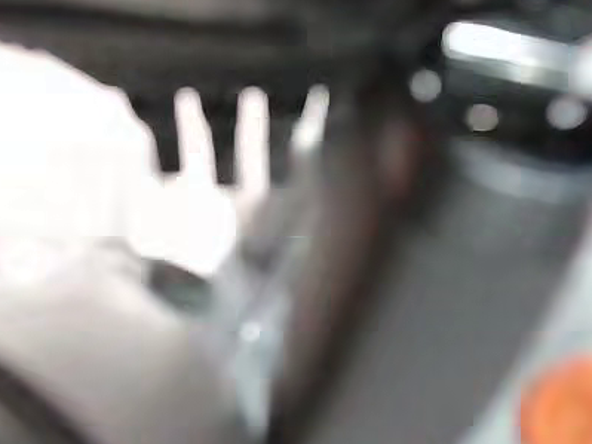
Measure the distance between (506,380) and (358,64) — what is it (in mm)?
49

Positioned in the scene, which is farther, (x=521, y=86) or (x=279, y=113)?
(x=279, y=113)

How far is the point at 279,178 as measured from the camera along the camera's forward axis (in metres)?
0.156

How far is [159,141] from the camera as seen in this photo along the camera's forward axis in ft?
0.463

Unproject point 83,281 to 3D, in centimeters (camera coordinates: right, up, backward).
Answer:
(-3.5, -1.0, -7.1)

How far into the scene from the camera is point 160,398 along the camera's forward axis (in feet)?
0.215

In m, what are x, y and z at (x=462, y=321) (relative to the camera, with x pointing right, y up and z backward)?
(0.021, -0.013, -0.059)

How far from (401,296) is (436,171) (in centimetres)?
1.6

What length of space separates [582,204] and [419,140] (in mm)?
19

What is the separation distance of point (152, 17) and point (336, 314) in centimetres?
4.3

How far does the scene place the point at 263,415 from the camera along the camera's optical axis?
0.281 feet

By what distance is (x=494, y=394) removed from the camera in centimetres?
6.9

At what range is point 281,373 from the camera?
0.076 meters

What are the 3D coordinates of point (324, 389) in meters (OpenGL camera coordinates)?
(0.004, -0.025, -0.068)

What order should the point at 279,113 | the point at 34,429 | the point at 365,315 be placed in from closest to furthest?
the point at 34,429 < the point at 365,315 < the point at 279,113

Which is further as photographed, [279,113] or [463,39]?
[279,113]

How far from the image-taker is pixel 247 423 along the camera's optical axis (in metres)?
0.079

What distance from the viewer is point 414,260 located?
0.054m

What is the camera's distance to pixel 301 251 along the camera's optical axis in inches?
2.83

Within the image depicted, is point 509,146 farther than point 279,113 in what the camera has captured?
No

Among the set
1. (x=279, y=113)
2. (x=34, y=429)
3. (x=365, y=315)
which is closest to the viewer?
(x=34, y=429)
